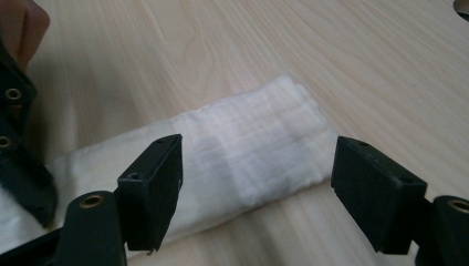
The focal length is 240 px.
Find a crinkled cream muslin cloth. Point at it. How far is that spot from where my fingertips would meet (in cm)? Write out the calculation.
Where the fingertips would meet: pixel (253, 147), depth ≈ 11.2 cm
Crinkled cream muslin cloth: pixel (259, 136), depth ≈ 16.7 cm
Ahead = object depth − fingertip depth = 16.7 − 11.2 = 5.5 cm
Right of the fingertips ≈ 0.9 cm
Down from the fingertips ≈ -0.4 cm
Total distance = √(ahead² + right² + down²) = √(5.5² + 0.9² + (-0.4)²) = 5.6 cm
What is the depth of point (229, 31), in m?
0.217
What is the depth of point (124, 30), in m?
0.218
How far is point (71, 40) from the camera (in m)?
0.213
